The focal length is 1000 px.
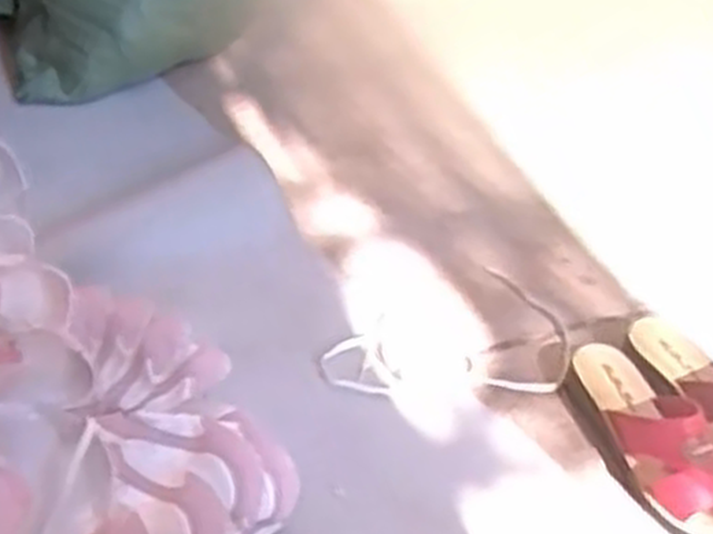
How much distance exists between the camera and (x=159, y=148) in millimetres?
1182

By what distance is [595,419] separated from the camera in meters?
1.023

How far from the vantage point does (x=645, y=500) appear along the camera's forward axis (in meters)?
0.970

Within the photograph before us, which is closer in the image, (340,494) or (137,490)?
(137,490)

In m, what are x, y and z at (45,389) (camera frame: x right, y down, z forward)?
(-0.228, 0.091, 0.710)

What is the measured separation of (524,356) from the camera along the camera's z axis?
1079 millimetres

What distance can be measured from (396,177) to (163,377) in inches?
19.80

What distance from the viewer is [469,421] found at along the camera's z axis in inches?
39.22

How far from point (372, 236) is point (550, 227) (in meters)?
0.204

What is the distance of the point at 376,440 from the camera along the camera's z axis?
98.4cm

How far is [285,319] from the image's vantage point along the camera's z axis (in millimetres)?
1054

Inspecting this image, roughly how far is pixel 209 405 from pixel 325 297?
0.268 metres

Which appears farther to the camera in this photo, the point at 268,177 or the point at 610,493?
the point at 268,177

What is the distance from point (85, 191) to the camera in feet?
3.683

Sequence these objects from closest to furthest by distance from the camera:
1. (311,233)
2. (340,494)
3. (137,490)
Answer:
(137,490) < (340,494) < (311,233)

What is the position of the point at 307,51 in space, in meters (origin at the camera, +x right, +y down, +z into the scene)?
(-0.072, -0.304, 1.399)

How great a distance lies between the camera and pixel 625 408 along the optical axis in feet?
3.380

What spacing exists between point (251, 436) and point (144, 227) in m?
0.348

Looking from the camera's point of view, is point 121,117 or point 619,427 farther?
point 121,117

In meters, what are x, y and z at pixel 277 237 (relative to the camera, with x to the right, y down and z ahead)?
(-0.093, -0.034, 1.129)

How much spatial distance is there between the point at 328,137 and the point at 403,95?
14.2cm

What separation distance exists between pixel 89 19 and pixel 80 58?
0.053 meters

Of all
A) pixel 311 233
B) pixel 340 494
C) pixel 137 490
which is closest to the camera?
pixel 137 490
